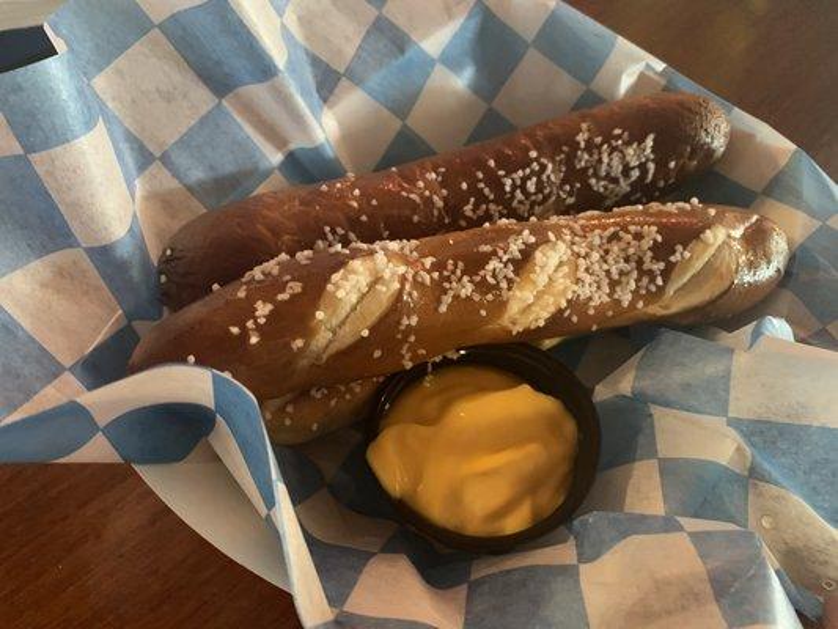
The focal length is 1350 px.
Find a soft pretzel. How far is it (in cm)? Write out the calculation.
Location: (469, 293)
Edges: (134, 354), (785, 241)
Span in the image = sqrt((785 - 134)^2 + (354 - 241)^2) = 661 px
Physical span: about 18.0 cm
Distance = focal length * physical span / span in the image = 1350 * 18.0 / 661 = 36.8 cm
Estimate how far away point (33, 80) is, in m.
0.35
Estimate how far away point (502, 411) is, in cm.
36.3
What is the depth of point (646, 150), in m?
0.41
